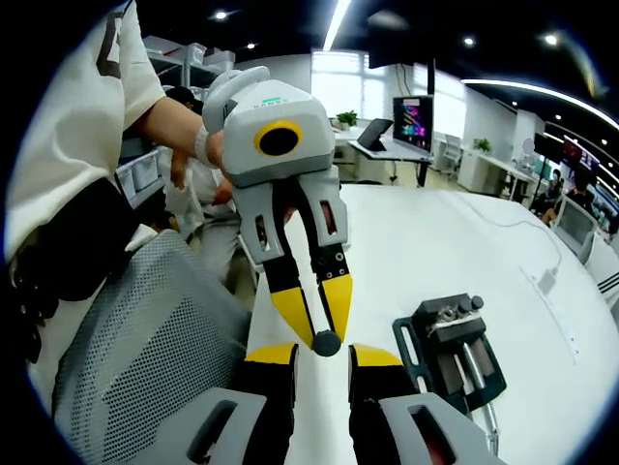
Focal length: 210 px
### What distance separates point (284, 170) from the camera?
12.9cm

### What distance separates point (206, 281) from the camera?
20.7cm

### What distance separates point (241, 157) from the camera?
10.5cm

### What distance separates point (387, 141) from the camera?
84.8cm

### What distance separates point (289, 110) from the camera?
8.9cm

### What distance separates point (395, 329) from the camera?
22.5cm

